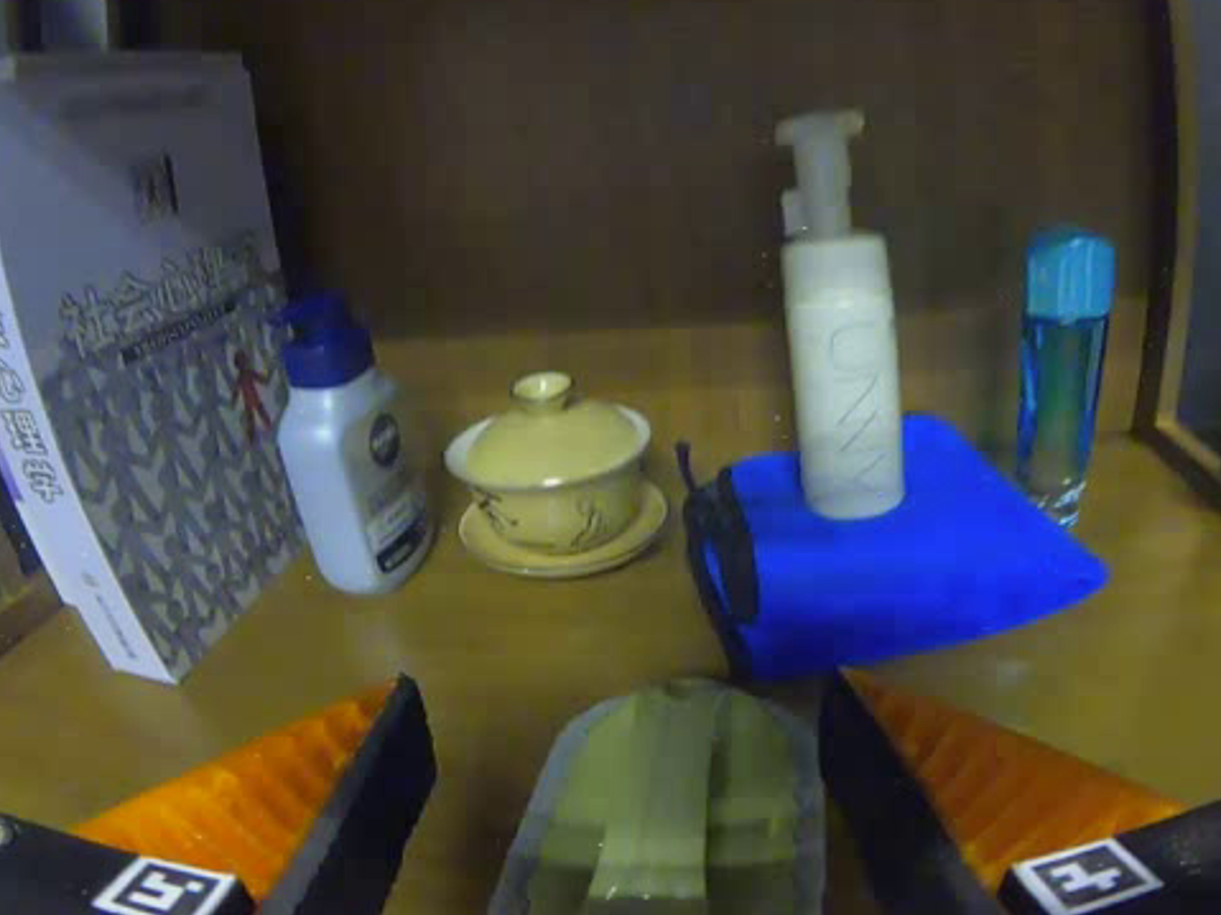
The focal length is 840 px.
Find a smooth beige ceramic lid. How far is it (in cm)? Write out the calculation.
Location: (559, 439)
Endpoints: (456, 449), (630, 411)
Size in pixels = sqrt((630 - 456)**2 + (449 - 411)**2) = 178 px
Real size ~ 7.2 cm
Distance from the camera = focal length * real size / size in pixels = 840 * 7.2 / 178 = 34.0 cm
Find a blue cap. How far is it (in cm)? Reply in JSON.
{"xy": [1069, 253], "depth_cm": 27.4}
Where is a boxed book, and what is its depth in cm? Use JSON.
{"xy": [108, 261], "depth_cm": 24.7}
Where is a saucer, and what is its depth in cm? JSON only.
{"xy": [493, 546], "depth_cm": 32.3}
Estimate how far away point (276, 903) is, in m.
0.070
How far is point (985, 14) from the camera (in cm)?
33.2
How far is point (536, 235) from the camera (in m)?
0.396
